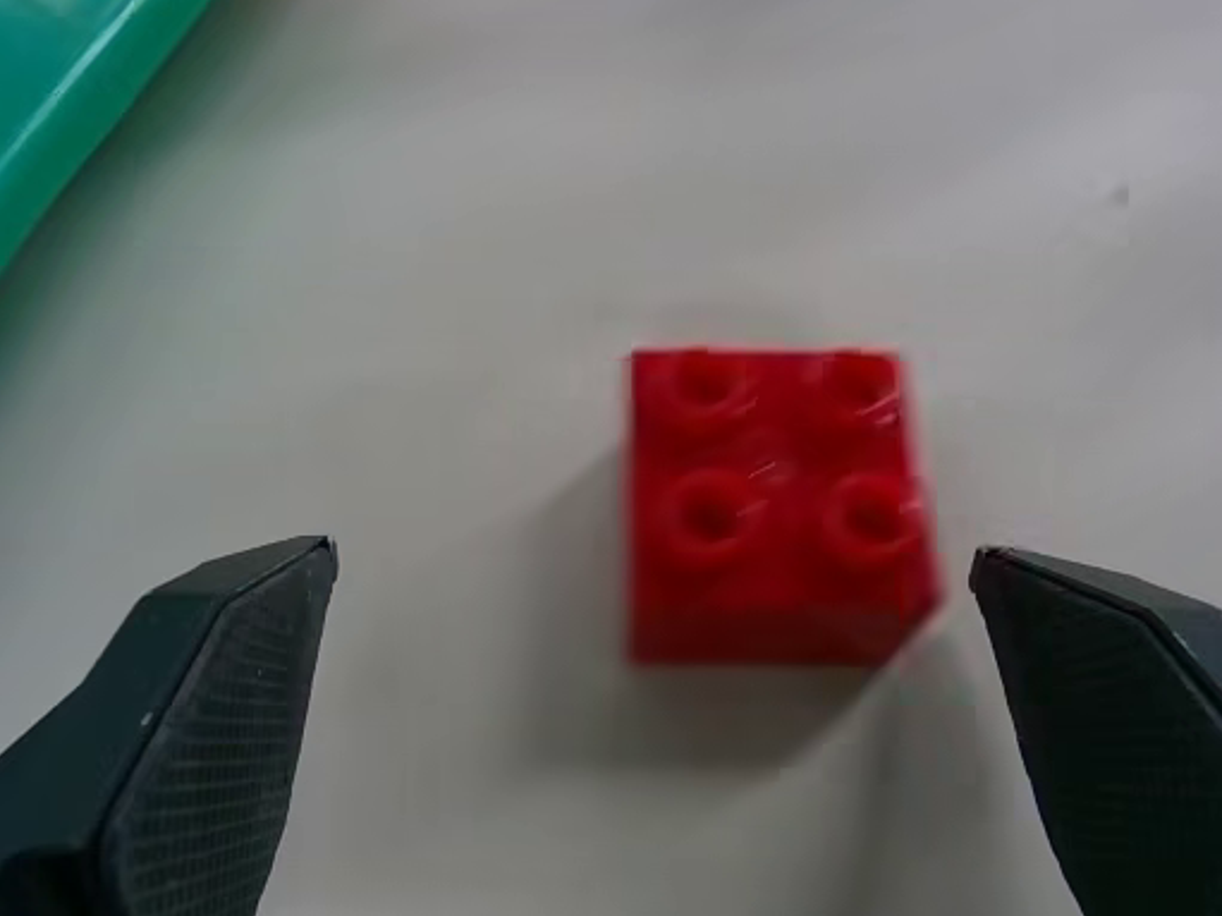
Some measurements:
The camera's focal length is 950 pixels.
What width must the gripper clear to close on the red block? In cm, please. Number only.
3
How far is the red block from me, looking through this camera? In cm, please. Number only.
10
